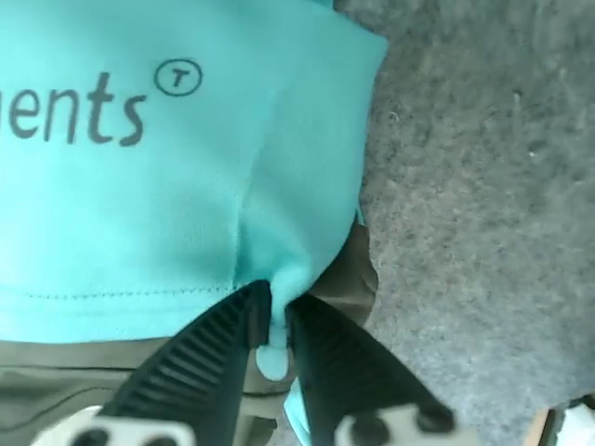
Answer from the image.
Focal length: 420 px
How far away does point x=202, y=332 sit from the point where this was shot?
about 10.5 centimeters

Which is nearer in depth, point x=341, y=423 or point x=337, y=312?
point x=341, y=423

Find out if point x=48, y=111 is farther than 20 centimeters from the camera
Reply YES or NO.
NO

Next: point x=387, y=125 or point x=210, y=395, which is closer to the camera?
point x=210, y=395

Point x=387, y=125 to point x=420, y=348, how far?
about 9.7 centimeters

